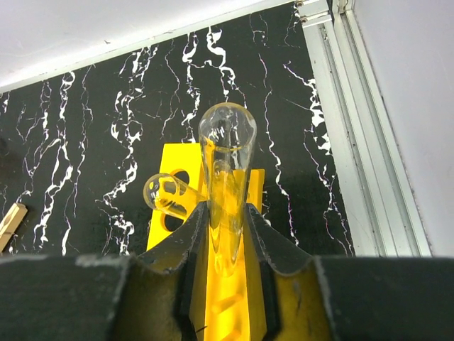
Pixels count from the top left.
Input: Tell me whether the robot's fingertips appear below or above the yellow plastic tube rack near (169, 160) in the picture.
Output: below
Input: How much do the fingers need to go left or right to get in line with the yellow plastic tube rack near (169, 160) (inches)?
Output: 2.0 in to the left
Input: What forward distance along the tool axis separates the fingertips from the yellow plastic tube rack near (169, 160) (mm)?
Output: about 86 mm
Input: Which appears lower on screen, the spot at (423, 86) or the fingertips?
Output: the fingertips
